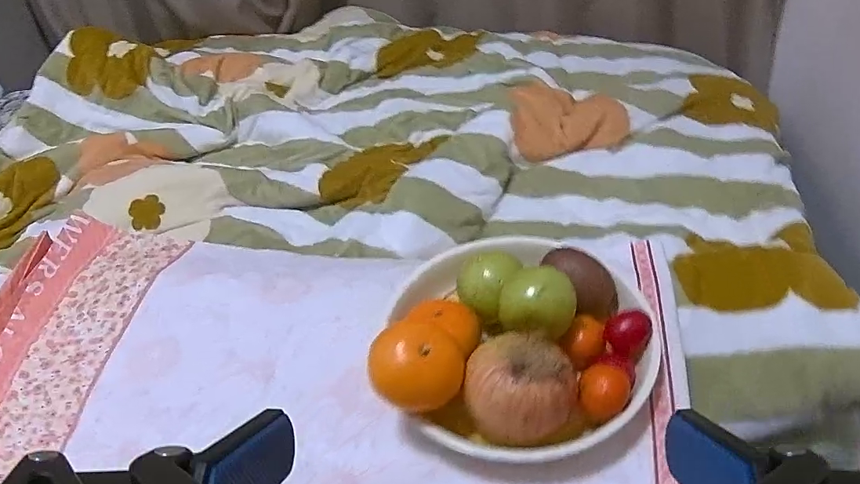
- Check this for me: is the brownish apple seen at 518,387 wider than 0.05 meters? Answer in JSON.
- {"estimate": true}
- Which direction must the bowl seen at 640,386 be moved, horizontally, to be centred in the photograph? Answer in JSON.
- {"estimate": "left"}
